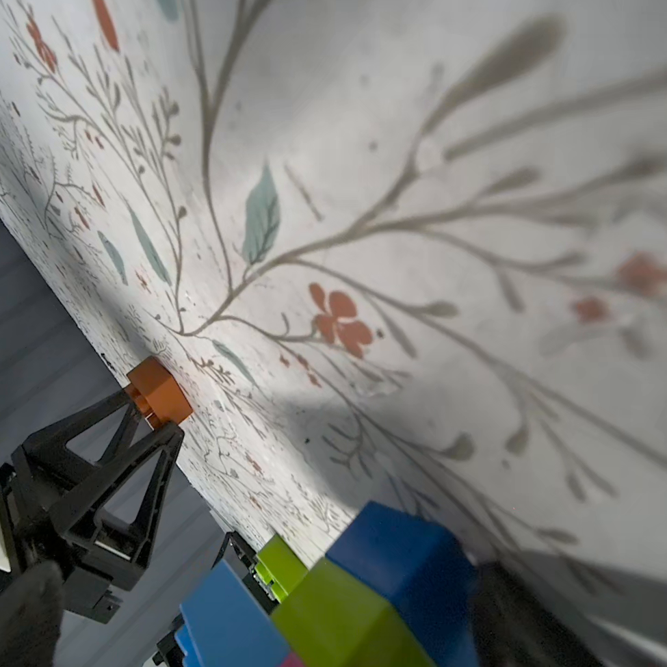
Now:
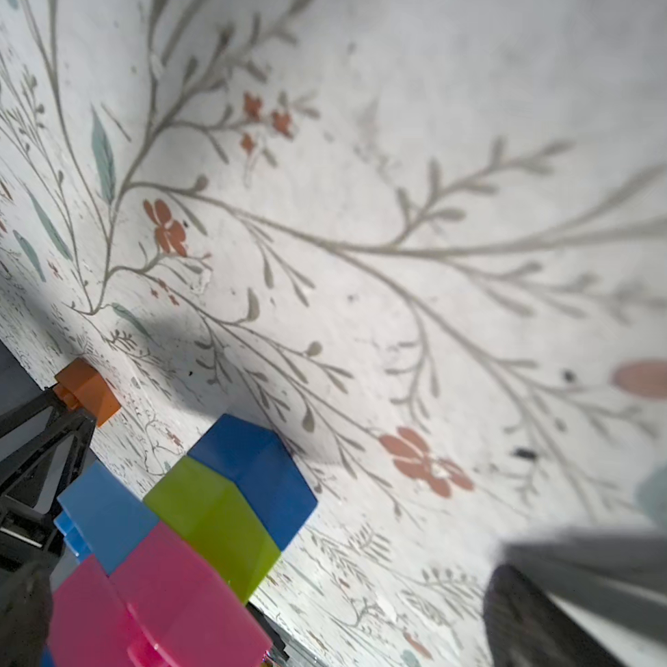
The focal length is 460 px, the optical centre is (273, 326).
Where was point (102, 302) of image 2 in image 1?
[200, 333]
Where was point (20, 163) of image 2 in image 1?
[125, 180]
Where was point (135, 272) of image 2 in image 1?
[263, 333]
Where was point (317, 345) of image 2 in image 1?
[567, 535]
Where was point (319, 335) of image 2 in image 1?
[581, 531]
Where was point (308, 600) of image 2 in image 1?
hidden
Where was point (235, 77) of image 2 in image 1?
[627, 224]
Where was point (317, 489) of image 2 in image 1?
hidden
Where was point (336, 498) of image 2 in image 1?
hidden
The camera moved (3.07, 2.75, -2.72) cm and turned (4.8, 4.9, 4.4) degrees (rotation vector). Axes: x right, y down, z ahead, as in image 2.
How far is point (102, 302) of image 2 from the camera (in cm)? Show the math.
Match in image 1: (200, 333)
Lens distortion: small
With the camera's turn undone = (200, 333) rotated by (-4.8, -4.9, -4.4) degrees = (161, 379)
Shift in y = 379 - 302 = 77 px
Pixels from centre = 379 - 326 = 53 px
Depth = (focal length * move down - pixels from centre * move ahead) / shift = (460 * 2.75 - 53 * (-2.72)) / 77 = (1265 - (-144.16)) / 77 = 1409.16 / 77 = 18.3 cm
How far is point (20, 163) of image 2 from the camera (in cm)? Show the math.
Match in image 1: (125, 180)
Lens distortion: small, but non-square pixels can throw off triangulation
Estimated depth ~ 15.7 cm
